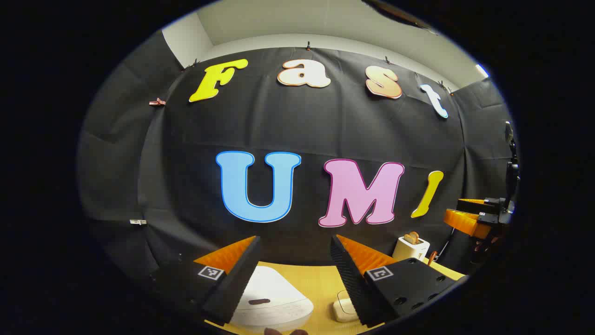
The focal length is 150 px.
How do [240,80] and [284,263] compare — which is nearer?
[240,80]

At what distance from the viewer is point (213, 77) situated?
0.543 meters

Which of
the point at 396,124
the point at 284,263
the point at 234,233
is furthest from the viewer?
the point at 284,263

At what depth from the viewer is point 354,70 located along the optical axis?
0.519 meters

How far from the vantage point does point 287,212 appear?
55.9 cm

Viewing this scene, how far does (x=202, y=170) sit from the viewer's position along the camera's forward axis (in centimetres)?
54.4

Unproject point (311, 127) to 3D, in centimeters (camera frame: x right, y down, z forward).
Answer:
(5.5, -18.8, 54.2)

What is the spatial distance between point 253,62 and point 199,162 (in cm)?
63.0

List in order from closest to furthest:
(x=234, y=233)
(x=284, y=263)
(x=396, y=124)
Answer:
(x=396, y=124), (x=234, y=233), (x=284, y=263)

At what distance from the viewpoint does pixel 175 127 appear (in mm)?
533

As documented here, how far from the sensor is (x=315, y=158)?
542 mm

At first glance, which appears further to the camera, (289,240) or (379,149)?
(289,240)

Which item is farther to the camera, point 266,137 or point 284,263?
point 284,263

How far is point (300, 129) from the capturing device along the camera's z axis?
1.780ft

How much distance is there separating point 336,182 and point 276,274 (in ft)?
1.497

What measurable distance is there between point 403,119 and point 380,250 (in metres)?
0.740

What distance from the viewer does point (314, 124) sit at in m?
0.541

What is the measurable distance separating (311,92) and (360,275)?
0.657 meters

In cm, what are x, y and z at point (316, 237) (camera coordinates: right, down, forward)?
(8.4, 32.7, 57.9)

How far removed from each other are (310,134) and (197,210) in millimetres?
632

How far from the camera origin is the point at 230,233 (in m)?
0.579

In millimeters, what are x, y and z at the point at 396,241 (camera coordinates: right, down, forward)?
(536, 433, 586)

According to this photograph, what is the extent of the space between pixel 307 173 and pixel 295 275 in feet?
1.900
